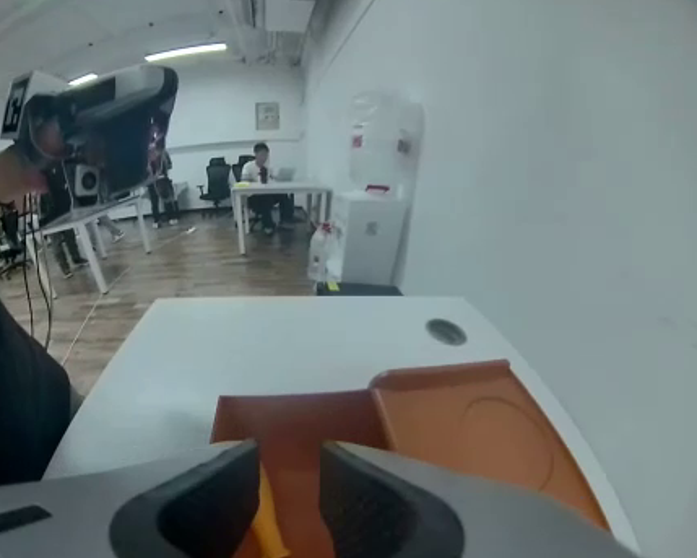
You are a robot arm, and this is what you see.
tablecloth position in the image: No tablecloth in view.
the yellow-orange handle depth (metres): 0.102
